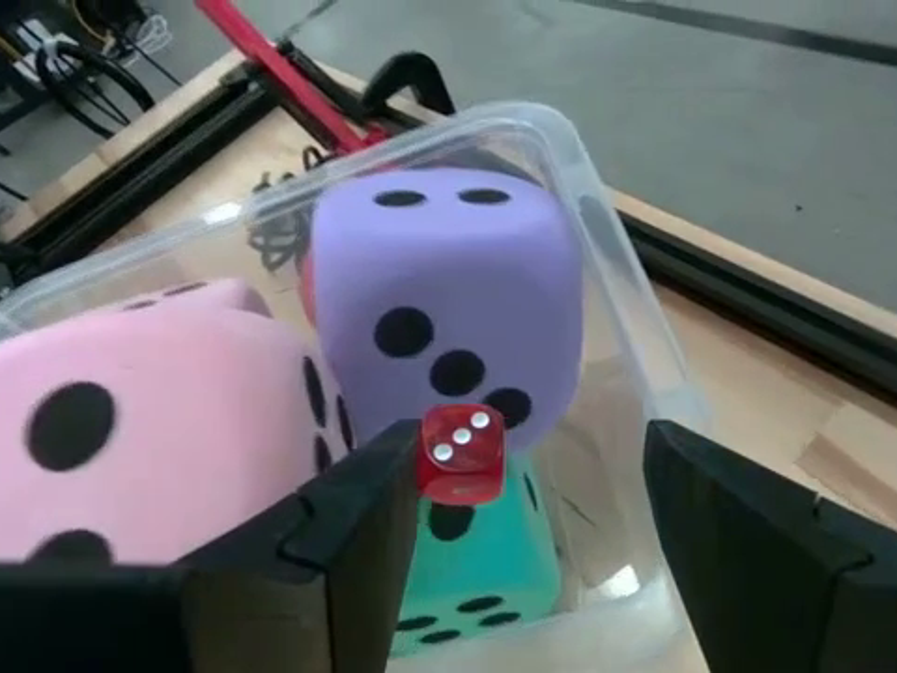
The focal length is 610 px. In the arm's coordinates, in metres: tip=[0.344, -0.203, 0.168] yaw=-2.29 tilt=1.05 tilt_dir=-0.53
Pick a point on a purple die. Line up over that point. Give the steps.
Purple die: at (441, 281)
Where the gripper would land: (641, 646)
Error right in the image ≈ -0.027 m
Error up in the image ≈ 0.061 m
Image right, in the arm's axes = (cos(yaw), sin(yaw)) = (cos(-2.29), sin(-2.29)) = (-0.659, -0.752)
Image up, in the arm's axes = (-sin(yaw), cos(yaw)) = (0.752, -0.659)
Move = error right × image right + error up × image up = -0.027 × (-0.659, -0.752) + 0.061 × (0.752, -0.659) = (0.064, -0.020) m
Goal = tip + move = (0.344, -0.203) + (0.064, -0.020) = (0.408, -0.223) m
Distance to move = √(0.064² + (-0.020)²) = 0.067 m
Already lined up (within 0.02 m)? 0.067 ≥ 0.02, so no
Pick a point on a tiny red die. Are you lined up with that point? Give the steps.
Tiny red die: at (462, 455)
Where the gripper would land: (641, 646)
Error right in the image ≈ -0.013 m
Error up in the image ≈ -0.003 m
Image right, in the arm's axes = (cos(yaw), sin(yaw)) = (cos(-2.29), sin(-2.29)) = (-0.659, -0.752)
Image up, in the arm's axes = (-sin(yaw), cos(yaw)) = (0.752, -0.659)
Move = error right × image right + error up × image up = -0.013 × (-0.659, -0.752) + (-0.003) × (0.752, -0.659) = (0.006, 0.012) m
Goal = tip + move = (0.344, -0.203) + (0.006, 0.012) = (0.350, -0.191) m
Distance to move = √(0.006² + 0.012²) = 0.013 m
Lined up (within 0.02 m)? 0.013 < 0.02, so yes
